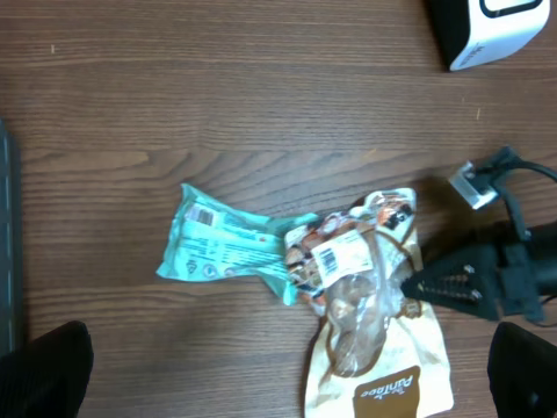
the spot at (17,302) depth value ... 31.9 centimeters
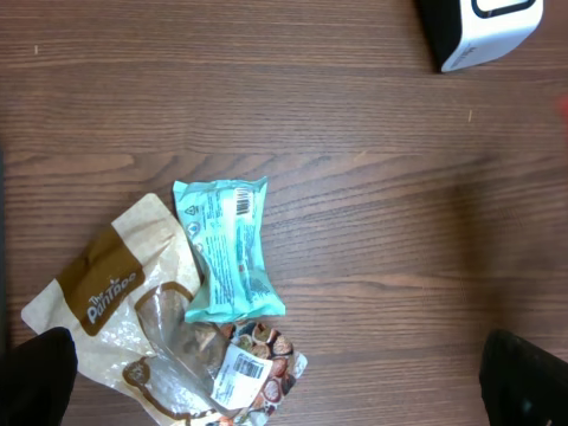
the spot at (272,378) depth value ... 32.3 centimeters
